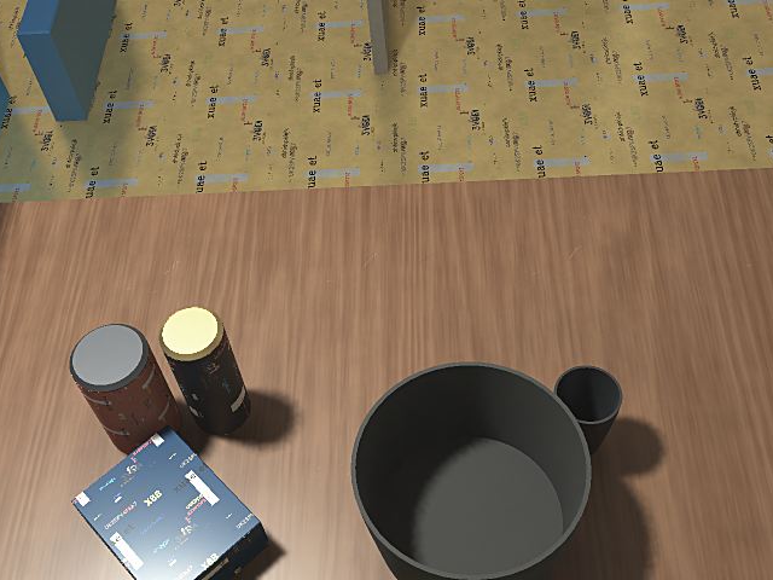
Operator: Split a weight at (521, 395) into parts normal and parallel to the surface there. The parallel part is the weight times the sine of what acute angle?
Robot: 85°.
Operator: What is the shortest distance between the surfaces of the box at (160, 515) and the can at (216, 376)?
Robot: 1 inch.
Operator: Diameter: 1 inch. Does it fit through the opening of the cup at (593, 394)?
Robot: Yep.
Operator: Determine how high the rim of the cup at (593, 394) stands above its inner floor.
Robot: 3 inches.
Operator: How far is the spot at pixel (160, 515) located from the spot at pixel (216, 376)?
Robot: 5 inches.
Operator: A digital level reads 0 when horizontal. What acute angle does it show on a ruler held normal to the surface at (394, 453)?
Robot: 7°.
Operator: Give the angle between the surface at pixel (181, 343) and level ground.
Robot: 0°.
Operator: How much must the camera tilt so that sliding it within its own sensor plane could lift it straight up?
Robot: 54°.
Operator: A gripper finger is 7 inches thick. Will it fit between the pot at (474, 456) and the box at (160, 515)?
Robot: Nope.
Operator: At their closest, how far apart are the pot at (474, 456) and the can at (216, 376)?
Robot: 5 inches.
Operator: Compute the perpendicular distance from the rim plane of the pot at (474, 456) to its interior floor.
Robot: 4 inches.
